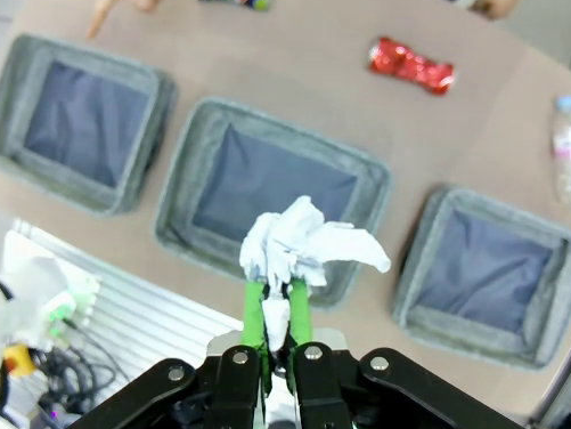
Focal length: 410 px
I need to know: is the point at (463,70) over 20 cm from the camera? Answer yes or no. yes
how far away is the white paper wad seen at (308,244) from the camera in this shot
Use centimeters. Reply in plain English. Roughly 14.0 cm from the viewpoint.
Kindly provide the distance between the white paper wad seen at (308,244) and the point at (172,265). Use centimeters. Reply in plain English. Around 53.9 cm.
I want to know how far the point at (423,135) is from the camera. Use centimeters. Reply in plain English. 59.9 cm from the camera.
